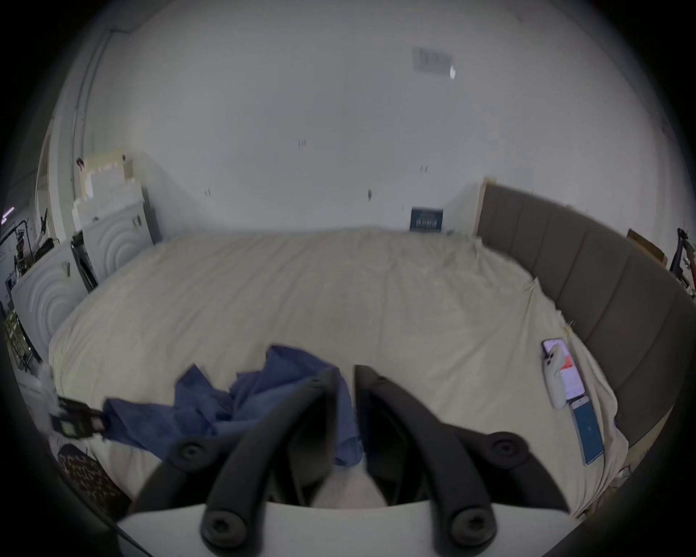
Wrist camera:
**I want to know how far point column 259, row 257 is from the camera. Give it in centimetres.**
72.6 centimetres.

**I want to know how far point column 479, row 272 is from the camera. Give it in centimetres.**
58.8 centimetres.

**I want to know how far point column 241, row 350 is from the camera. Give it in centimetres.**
36.0 centimetres.

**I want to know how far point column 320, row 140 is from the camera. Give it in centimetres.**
85.9 centimetres.

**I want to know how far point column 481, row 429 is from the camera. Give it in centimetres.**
21.5 centimetres.

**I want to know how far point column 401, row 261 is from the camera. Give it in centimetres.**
67.1 centimetres.

